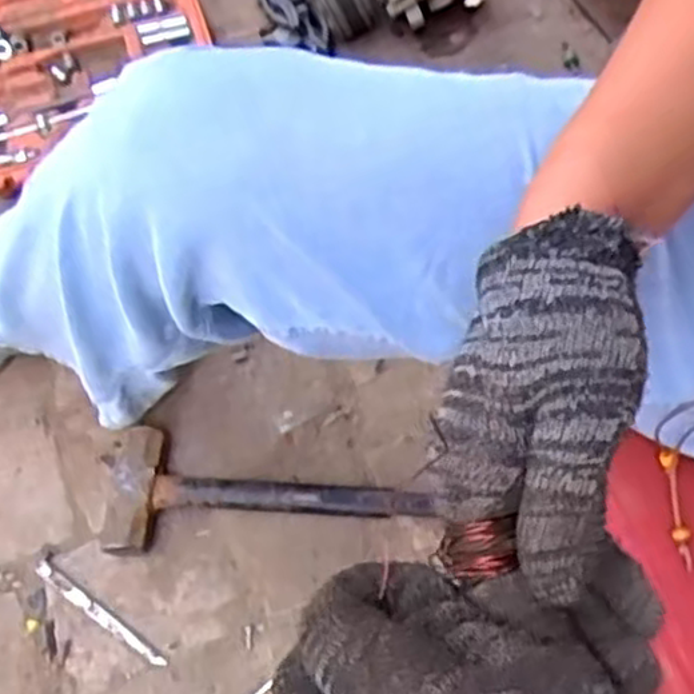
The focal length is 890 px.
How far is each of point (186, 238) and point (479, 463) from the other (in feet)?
0.66

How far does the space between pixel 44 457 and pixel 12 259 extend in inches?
10.49

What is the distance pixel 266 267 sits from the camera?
0.42 metres

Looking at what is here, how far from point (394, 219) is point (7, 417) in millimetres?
526

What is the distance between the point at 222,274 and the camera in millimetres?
425

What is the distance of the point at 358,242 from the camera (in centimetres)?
40.4

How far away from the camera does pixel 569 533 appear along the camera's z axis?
262 millimetres

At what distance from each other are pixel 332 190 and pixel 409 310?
7.5 centimetres

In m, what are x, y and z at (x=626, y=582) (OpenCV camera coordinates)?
(0.095, 0.080, 0.294)

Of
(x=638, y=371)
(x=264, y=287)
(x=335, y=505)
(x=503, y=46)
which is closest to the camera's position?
(x=638, y=371)

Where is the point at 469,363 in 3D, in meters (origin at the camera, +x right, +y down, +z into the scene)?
(0.039, 0.005, 0.282)

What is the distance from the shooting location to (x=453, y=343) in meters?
0.44

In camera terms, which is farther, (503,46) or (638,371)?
(503,46)

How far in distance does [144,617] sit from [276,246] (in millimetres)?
434

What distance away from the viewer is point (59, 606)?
0.73 metres

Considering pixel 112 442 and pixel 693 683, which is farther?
pixel 112 442

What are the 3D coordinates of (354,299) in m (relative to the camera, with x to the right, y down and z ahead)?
(0.004, -0.023, 0.427)

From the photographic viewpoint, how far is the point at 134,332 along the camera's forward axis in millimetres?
515

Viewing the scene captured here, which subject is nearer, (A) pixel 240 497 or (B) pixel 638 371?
(B) pixel 638 371

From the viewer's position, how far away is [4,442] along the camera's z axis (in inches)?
31.36

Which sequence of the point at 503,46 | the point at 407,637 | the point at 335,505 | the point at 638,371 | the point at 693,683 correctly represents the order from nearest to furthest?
the point at 407,637 → the point at 638,371 → the point at 693,683 → the point at 335,505 → the point at 503,46

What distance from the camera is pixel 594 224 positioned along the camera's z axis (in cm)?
28.3

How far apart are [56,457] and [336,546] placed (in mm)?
257
